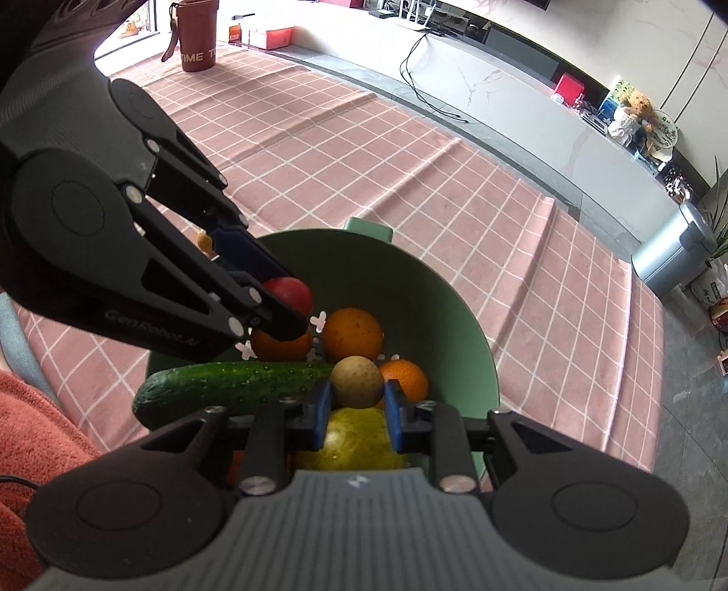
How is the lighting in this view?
Fairly bright, indoor lighting

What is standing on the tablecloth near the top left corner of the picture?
It is a dark reddish-brown cup with pale lettering on it.

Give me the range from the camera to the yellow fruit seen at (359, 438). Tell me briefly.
17.2 centimeters, roughly.

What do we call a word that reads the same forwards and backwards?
It is called a palindrome.

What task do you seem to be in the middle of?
You seem to be moving fruits and vegetables into or out of a container using two grippers.

